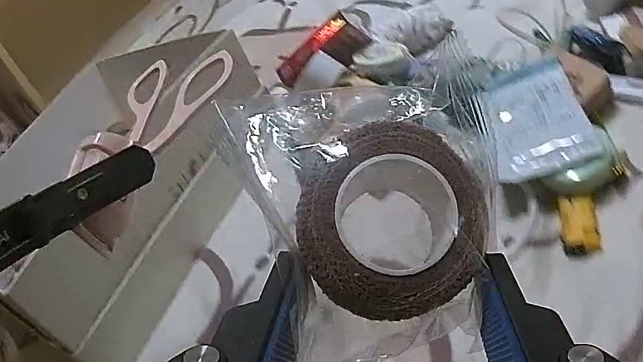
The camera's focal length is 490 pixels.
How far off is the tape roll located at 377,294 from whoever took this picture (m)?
0.102
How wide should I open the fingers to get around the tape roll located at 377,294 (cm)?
4.4
